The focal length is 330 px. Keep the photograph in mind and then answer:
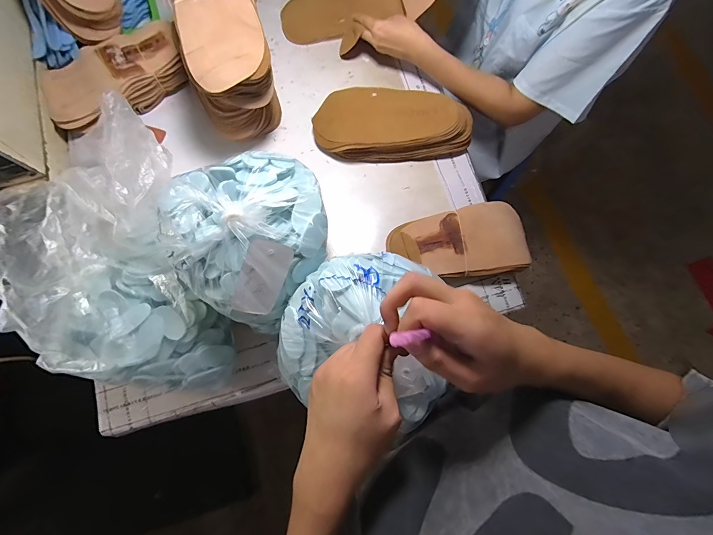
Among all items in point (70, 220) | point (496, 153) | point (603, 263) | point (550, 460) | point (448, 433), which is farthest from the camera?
point (603, 263)

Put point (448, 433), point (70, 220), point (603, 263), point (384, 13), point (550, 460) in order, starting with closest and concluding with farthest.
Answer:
point (550, 460)
point (448, 433)
point (70, 220)
point (384, 13)
point (603, 263)

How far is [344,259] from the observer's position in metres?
0.389

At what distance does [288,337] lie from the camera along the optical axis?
1.232 feet

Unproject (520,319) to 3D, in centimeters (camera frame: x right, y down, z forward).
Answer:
(66.5, 21.1, 133.4)

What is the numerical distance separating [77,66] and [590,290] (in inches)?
72.14

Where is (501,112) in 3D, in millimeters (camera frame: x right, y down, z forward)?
(280, -300, 637)

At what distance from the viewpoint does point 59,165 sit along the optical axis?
1.911 feet

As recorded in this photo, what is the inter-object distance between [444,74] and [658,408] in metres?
0.605

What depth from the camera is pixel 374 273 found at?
1.248 ft

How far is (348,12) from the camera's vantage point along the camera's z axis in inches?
27.38

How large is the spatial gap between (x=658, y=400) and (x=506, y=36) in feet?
2.080

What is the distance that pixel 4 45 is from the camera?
55.5 centimetres

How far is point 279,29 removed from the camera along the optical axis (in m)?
0.708

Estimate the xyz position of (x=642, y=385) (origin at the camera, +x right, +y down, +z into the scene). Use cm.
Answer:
(27.4, 11.3, 31.6)

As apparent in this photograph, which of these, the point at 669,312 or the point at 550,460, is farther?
the point at 669,312

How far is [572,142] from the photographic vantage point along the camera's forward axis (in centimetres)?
151.4

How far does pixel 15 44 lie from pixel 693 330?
2385 millimetres

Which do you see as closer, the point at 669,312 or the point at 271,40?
the point at 271,40

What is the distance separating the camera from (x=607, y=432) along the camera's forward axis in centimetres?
24.9

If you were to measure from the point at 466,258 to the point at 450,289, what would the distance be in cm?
31.6

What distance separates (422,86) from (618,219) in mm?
1336

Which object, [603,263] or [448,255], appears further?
[603,263]
